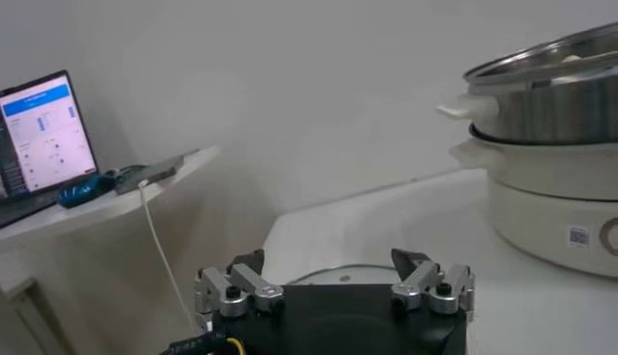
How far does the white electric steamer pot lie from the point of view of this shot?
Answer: about 29.4 cm
